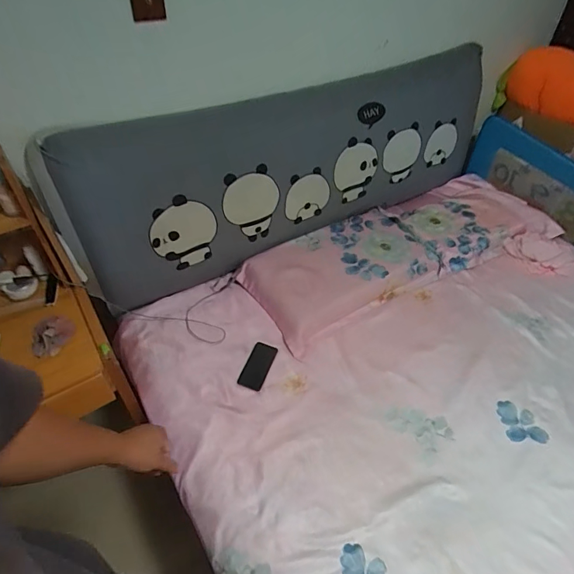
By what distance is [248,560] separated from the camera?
90.8 centimetres

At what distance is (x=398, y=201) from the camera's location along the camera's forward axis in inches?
70.15

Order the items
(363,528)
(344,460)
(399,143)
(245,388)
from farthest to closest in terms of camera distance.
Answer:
1. (399,143)
2. (245,388)
3. (344,460)
4. (363,528)

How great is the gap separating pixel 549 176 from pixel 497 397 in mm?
1115

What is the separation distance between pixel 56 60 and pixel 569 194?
1.886m

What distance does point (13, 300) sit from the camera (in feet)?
3.682

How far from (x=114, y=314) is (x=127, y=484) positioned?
0.552m

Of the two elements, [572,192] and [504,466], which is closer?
[504,466]

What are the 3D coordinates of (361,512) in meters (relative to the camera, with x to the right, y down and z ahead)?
(0.181, 0.546, 0.970)

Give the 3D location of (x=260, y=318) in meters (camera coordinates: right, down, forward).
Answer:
(-0.089, 0.107, 1.369)

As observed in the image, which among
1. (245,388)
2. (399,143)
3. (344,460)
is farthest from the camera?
(399,143)

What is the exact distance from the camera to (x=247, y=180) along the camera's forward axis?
1.348m

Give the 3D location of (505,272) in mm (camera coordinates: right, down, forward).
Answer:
(866, -59, 1586)

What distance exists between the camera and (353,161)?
1.538 m

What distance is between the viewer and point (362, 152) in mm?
1534

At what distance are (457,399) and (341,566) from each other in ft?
1.845

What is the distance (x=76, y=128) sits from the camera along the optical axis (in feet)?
3.231

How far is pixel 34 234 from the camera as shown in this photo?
1110 millimetres

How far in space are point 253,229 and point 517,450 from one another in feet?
3.456

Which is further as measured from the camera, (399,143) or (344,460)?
(399,143)

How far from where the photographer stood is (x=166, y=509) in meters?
1.257

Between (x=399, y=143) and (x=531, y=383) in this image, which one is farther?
(x=399, y=143)

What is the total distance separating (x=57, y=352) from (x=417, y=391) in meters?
0.998
